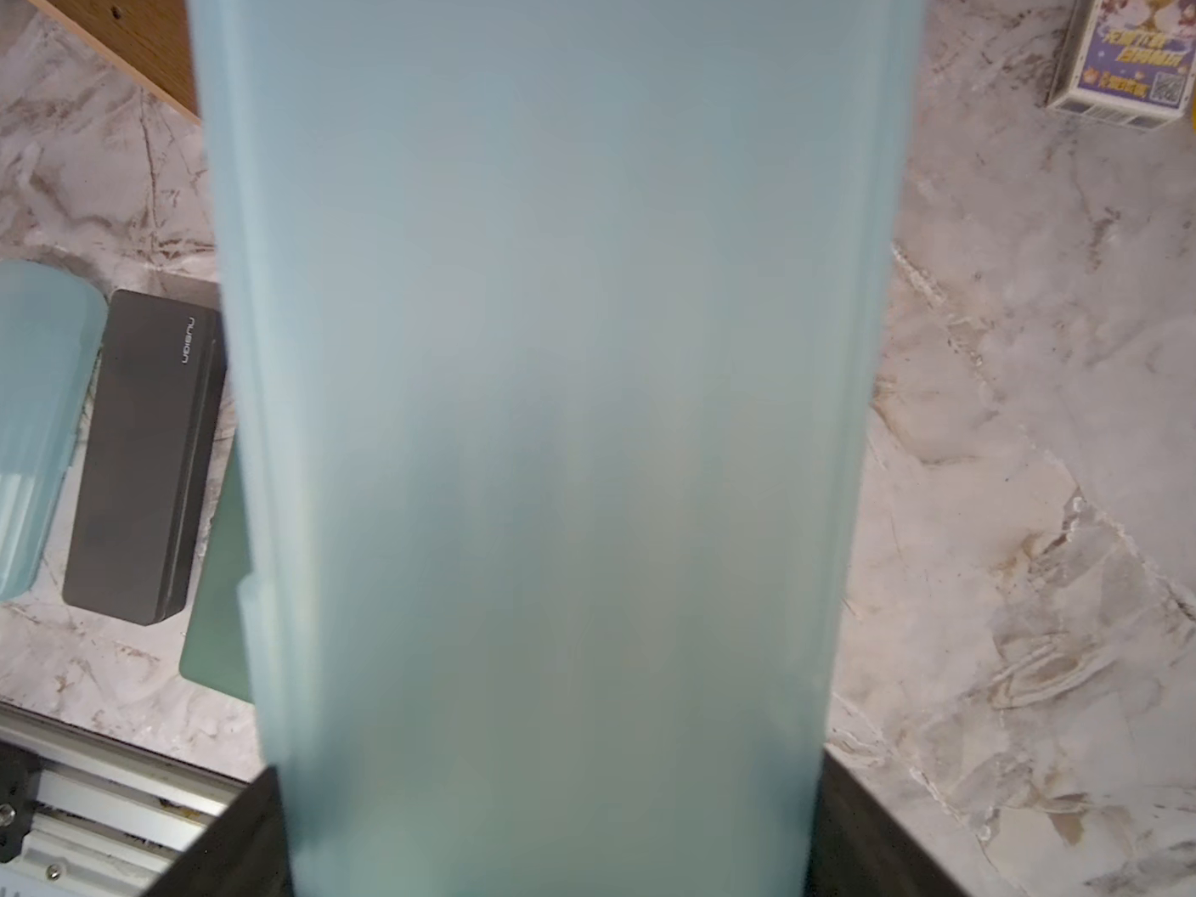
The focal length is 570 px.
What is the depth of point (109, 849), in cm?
39.8
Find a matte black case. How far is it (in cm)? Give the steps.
Pixel: (162, 372)
Edge pixels: (87, 449), (206, 469)
Size in the image = sqrt((206 - 87)**2 + (469 - 449)**2) = 121 px
Physical size ~ 8.1 cm
Distance from the camera = focal length * physical size / size in the image = 570 * 8.1 / 121 = 38.2 cm
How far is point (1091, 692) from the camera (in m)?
0.33
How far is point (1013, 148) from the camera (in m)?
0.34
